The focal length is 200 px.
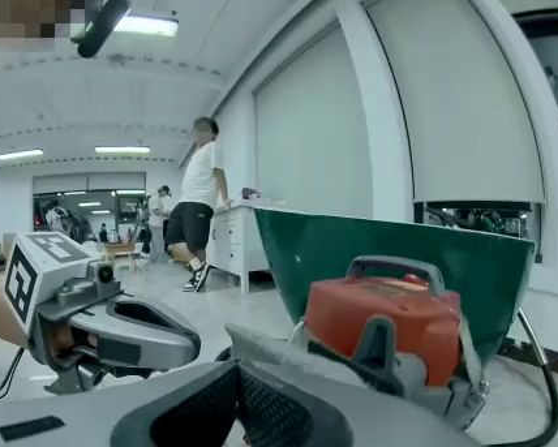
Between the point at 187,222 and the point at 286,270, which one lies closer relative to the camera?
the point at 286,270

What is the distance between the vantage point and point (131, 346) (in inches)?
3.79

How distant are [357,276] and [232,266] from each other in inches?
60.17

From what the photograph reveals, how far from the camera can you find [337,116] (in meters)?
1.665

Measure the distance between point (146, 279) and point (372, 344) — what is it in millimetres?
2425

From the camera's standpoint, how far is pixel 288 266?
821mm

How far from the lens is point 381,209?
1213 millimetres

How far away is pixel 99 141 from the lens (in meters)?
3.108

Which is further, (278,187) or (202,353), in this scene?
(278,187)

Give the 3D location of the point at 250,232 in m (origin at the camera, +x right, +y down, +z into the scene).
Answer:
(-0.231, 0.073, 1.636)

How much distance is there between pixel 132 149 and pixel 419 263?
4888mm

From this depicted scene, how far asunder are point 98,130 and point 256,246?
4.279 meters

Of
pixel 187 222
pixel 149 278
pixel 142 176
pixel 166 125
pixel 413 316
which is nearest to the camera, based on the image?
pixel 413 316

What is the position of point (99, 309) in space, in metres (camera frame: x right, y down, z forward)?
(-0.149, 0.067, 0.112)

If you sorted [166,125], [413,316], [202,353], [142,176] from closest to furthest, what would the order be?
[413,316], [202,353], [166,125], [142,176]

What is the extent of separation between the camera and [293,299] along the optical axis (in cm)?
83.3

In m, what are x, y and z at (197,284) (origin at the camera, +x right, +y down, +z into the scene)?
(-0.718, 0.534, 1.583)

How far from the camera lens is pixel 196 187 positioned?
1635mm

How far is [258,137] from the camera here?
2.569 metres

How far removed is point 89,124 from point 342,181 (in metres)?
4.540

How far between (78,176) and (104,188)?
83.2 cm

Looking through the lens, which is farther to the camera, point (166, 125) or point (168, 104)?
point (166, 125)

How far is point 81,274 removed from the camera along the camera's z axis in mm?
127
